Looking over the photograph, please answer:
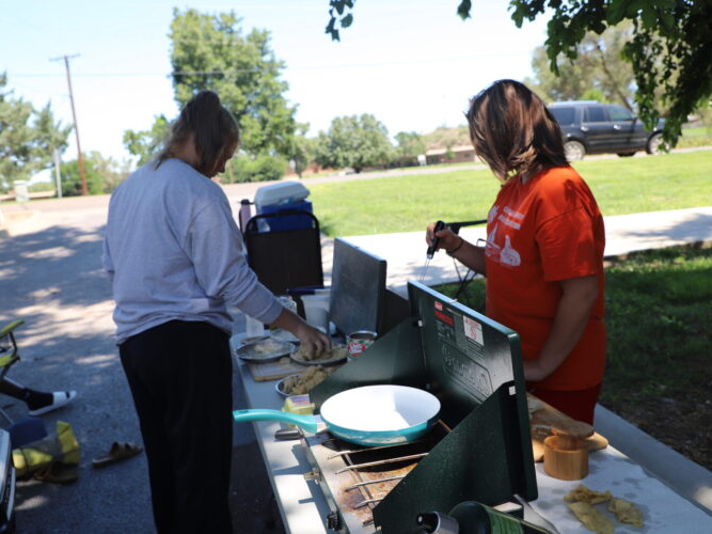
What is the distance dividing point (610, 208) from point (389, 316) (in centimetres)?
1021

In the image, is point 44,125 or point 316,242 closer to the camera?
point 316,242

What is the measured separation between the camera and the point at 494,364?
1.23 m

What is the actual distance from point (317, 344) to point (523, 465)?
1215mm

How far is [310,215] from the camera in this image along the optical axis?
4.05 metres

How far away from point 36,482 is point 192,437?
2.09m

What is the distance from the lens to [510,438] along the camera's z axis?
1.15 metres

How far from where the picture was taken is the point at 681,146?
26.3 m

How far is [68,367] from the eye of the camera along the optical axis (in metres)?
5.78

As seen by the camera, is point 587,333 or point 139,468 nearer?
point 587,333

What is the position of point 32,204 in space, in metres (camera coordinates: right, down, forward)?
(-12.50, -2.41, 24.02)

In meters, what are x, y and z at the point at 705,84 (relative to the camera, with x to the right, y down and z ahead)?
(2.39, -1.25, 4.27)

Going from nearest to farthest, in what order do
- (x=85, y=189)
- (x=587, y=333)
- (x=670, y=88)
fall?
(x=587, y=333) < (x=670, y=88) < (x=85, y=189)

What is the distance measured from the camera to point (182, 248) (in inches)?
84.8

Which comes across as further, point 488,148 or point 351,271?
point 351,271

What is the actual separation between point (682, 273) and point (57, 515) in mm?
6021

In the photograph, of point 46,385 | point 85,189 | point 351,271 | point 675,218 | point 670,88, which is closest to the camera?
point 351,271

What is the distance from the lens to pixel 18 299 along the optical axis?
28.5 ft

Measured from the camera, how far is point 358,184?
23.7 metres

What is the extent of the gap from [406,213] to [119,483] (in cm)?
1009

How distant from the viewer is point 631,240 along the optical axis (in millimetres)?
8425

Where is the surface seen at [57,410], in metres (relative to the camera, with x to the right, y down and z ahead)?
(-2.30, 1.10, 4.78)

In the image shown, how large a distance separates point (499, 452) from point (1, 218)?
18223mm
